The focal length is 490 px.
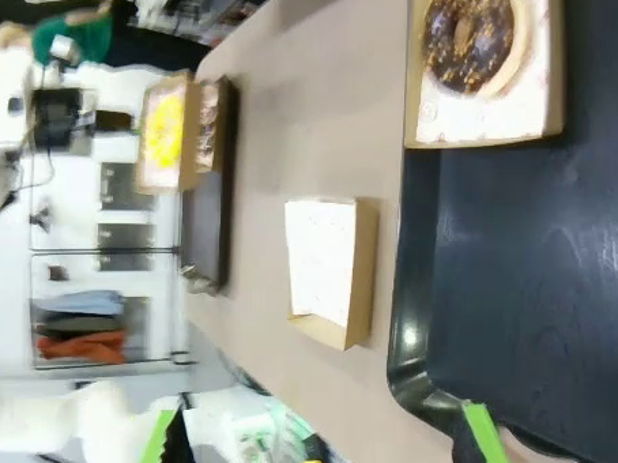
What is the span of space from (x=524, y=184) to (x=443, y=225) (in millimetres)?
83

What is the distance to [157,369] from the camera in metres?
4.103

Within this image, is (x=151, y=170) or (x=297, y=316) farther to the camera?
(x=151, y=170)

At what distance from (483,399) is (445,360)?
0.154 ft

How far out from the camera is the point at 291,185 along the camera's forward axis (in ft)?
2.026

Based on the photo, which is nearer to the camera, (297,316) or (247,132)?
(297,316)

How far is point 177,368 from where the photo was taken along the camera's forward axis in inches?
164.12

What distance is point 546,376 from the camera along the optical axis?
10.93 inches

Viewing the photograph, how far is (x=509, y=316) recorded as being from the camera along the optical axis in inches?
12.15

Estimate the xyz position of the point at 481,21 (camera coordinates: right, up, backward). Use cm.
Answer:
(11.1, 13.9, -29.1)

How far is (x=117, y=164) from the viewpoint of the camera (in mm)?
3999

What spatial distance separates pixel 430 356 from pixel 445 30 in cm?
24.6

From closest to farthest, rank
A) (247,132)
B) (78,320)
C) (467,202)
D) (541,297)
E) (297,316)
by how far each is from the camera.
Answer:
(541,297)
(467,202)
(297,316)
(247,132)
(78,320)

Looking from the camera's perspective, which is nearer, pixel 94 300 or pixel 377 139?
pixel 377 139

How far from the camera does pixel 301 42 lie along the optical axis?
0.610 m

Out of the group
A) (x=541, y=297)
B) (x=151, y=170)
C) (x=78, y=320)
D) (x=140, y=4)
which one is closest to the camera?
(x=541, y=297)

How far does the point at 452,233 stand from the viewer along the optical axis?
0.363 m

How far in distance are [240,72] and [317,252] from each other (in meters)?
0.428

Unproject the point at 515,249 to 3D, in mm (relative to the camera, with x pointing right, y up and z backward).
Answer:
(136, -10, -308)

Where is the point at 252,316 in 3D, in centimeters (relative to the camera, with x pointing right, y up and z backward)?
(-8.5, -12.6, -72.6)

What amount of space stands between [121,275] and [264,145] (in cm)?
365.8

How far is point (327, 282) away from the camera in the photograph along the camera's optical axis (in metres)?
0.523

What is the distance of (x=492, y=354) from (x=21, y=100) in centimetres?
59.9
